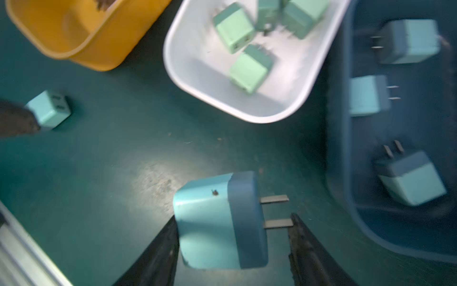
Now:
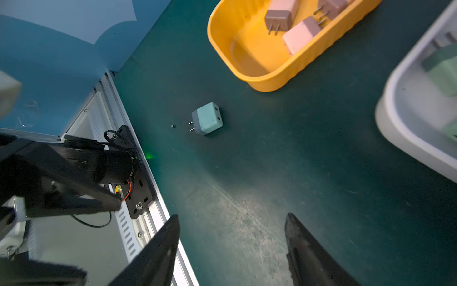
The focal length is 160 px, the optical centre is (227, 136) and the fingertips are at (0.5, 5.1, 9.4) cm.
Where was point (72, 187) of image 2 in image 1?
out of view
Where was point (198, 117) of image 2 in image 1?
[33, 110]
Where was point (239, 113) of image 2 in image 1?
[87, 98]
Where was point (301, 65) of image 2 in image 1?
[133, 37]
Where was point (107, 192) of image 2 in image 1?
out of view
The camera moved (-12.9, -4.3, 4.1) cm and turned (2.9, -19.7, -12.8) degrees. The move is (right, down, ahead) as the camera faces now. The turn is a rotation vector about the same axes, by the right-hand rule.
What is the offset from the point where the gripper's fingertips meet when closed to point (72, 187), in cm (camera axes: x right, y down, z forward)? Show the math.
In image 1: out of view, so can't triangulate
Depth ≈ 13.3 cm
Right of the camera ≈ -12.9 cm
Down from the camera ≈ 4.0 cm
From the fingertips = (right, down, depth) − fingertips = (-12.9, 4.0, 13.3) − (0.5, 5.1, 9.4) = (-13.4, -1.1, 3.9) cm
If I closed now, would that point be between the fingertips? no
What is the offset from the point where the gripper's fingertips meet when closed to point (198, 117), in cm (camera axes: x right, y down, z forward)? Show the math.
In image 1: (33, 110)
Lens distortion: small
With the camera's turn undone = (33, 110) rotated by (-2.9, 19.7, 12.8) degrees = (139, 98)
Parallax in x = 139 − 198 = -59 px
Pixels from centre = 139 − 227 = -88 px
Depth = (focal length × move right − pixels from centre × move ahead) ÷ parallax = (160 × (-12.9) − (-88) × 4.1) ÷ (-59) = (-2064 − (-360.8)) ÷ (-59) = -1703.2 ÷ (-59) = 28.9 cm
Right of the camera ≈ -5.3 cm
Down from the camera ≈ -3.2 cm
From the fingertips = (right, down, depth) − fingertips = (-5.3, -3.2, 28.9) − (0.5, 5.1, 9.4) = (-5.8, -8.3, 19.5) cm
If I closed now, would that point be between the fingertips? no
